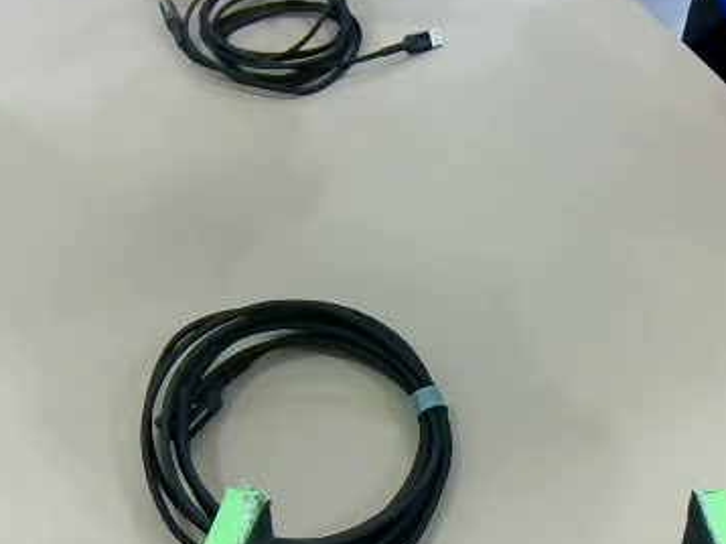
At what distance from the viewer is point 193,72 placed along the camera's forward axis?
51.4 centimetres

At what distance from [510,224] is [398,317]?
0.322 feet

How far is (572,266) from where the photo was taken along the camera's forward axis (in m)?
0.412

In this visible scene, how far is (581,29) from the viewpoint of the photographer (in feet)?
1.888

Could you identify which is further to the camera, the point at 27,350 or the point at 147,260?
the point at 147,260

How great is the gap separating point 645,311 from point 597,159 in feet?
0.415

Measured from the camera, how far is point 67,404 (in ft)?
1.134

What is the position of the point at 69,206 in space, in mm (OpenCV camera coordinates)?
(-181, -42, 429)

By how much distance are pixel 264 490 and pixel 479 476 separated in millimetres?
100

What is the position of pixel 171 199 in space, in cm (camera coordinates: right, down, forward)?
(-11.6, -4.4, 43.4)

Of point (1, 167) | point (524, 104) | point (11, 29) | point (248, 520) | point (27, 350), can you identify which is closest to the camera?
point (248, 520)

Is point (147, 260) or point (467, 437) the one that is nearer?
point (467, 437)

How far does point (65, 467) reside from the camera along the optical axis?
0.324 meters

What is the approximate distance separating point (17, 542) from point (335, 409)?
16.8cm

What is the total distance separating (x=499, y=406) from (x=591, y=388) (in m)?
0.051

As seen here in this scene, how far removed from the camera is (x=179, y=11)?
56.9cm

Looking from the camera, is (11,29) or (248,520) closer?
(248,520)

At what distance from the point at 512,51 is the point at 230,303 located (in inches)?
12.12

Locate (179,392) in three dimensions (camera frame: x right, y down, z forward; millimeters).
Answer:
(-86, 55, 331)

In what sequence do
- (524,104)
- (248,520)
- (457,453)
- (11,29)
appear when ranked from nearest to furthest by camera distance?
(248,520) → (457,453) → (524,104) → (11,29)

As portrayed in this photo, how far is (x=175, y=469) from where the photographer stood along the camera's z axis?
1.025 feet

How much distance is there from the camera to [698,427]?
34.7 cm

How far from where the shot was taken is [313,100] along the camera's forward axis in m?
0.496
